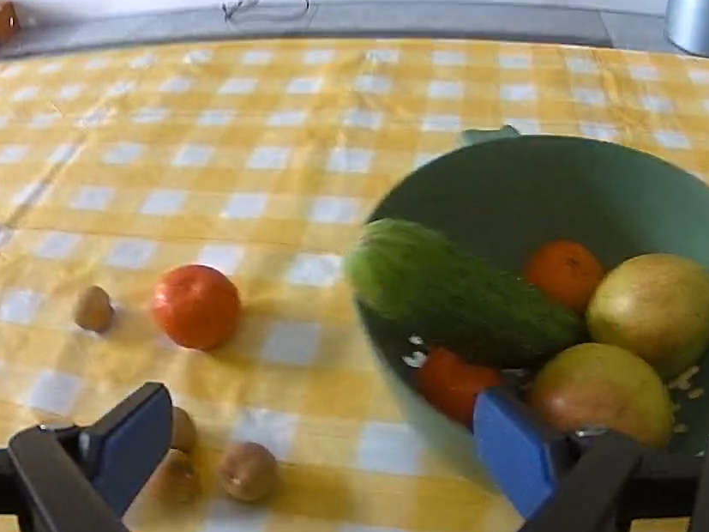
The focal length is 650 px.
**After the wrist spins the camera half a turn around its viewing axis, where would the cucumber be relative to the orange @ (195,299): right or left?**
Left.

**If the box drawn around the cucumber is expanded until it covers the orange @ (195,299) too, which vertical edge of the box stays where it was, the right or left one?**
Right.

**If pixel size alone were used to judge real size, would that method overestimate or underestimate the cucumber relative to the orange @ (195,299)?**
Overestimate.

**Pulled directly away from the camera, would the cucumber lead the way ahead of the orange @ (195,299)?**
No.

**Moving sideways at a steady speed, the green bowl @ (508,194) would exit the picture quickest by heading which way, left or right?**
Right.

